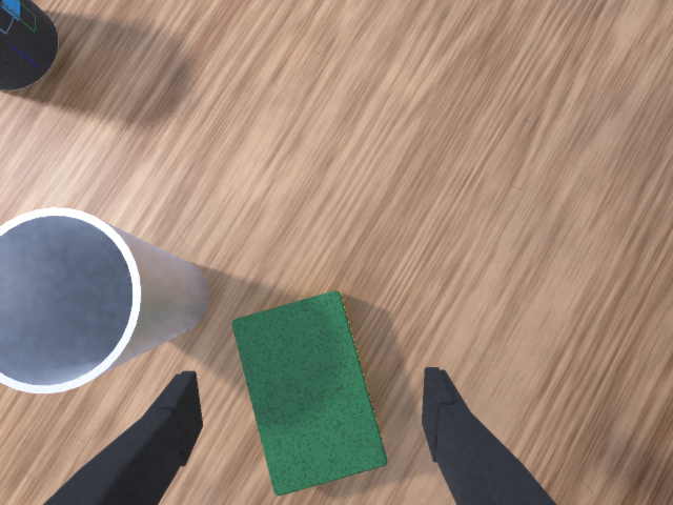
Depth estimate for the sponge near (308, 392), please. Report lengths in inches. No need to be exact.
9in
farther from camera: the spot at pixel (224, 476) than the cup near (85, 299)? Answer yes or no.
yes
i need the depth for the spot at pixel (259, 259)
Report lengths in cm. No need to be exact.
27cm
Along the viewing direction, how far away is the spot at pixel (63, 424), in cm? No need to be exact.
26cm
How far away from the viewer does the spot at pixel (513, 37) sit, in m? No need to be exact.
0.28m
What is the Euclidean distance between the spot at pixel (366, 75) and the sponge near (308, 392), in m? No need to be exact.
0.21m
